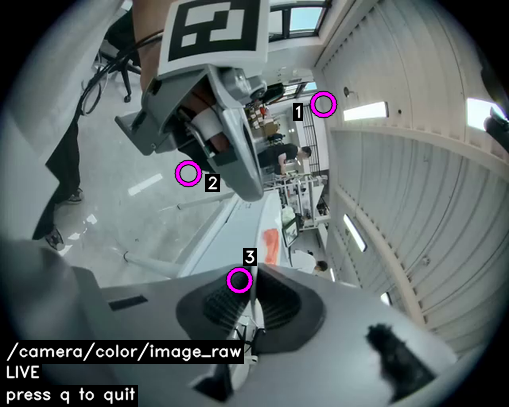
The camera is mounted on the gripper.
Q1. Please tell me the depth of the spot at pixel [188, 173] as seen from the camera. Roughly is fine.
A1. 4 feet

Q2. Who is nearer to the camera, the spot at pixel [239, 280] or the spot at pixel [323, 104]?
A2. The spot at pixel [239, 280]

